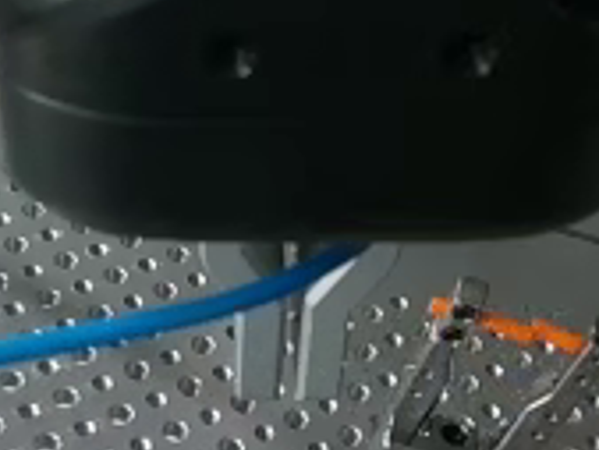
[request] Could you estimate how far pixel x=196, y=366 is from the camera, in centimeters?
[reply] 38.6 cm
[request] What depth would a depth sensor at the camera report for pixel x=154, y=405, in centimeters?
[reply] 37.6 cm
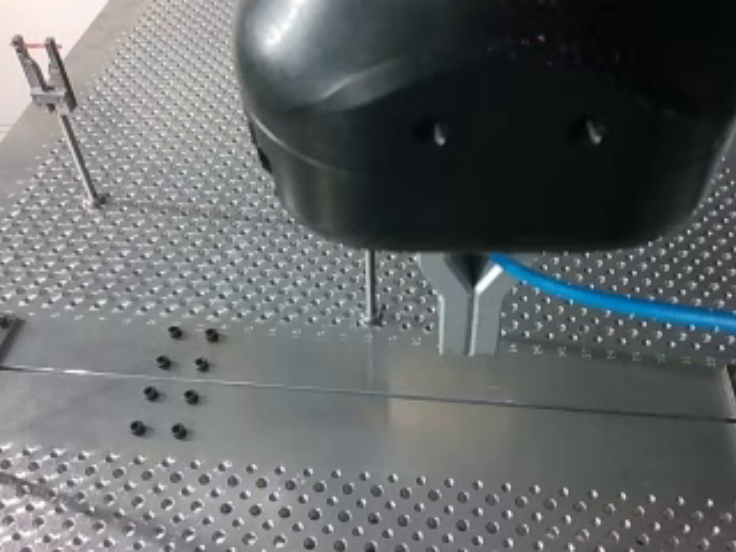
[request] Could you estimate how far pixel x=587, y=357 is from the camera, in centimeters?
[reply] 55.9 cm
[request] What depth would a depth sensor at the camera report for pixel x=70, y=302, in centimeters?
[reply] 61.1 cm
